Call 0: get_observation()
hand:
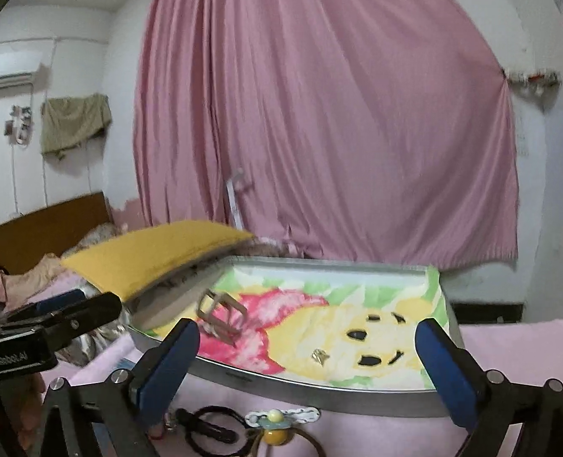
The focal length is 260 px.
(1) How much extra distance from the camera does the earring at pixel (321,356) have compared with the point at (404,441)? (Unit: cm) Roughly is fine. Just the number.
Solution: 11
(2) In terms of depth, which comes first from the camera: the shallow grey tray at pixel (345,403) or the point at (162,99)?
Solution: shallow grey tray at pixel (345,403)
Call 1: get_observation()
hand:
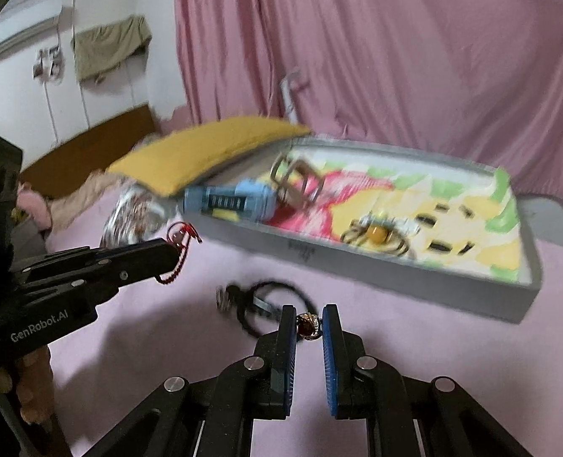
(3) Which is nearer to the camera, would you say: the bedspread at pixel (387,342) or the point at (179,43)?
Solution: bedspread at pixel (387,342)
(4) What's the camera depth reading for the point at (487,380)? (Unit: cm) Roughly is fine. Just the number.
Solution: 10
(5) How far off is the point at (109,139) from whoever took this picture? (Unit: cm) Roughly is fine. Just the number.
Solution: 186
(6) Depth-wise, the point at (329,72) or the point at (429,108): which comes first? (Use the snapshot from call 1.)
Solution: point at (429,108)
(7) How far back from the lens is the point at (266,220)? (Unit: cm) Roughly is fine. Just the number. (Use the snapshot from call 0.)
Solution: 147
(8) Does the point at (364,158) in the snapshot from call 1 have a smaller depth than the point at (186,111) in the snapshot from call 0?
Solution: yes
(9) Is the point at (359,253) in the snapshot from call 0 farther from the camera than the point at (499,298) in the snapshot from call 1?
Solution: yes
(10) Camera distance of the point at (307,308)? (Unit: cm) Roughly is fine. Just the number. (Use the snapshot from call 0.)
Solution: 32
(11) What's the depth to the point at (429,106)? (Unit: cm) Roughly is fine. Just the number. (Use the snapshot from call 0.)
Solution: 93
